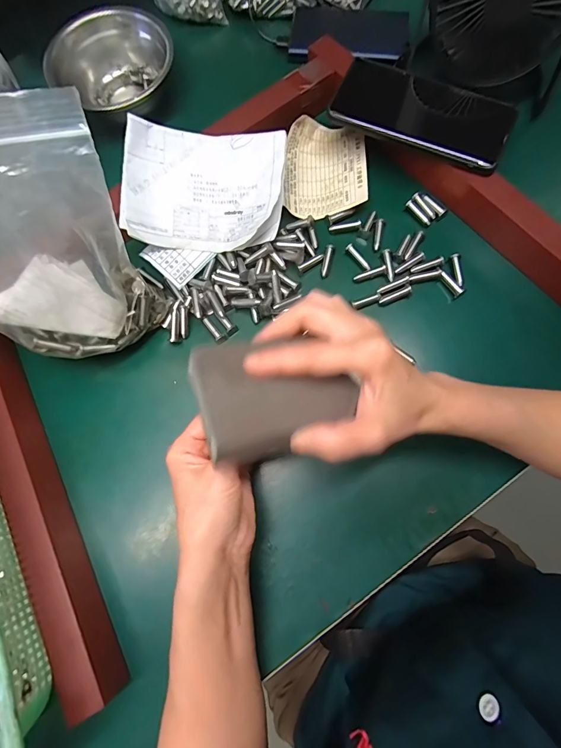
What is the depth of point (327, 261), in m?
0.34
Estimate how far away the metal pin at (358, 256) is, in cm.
34.6
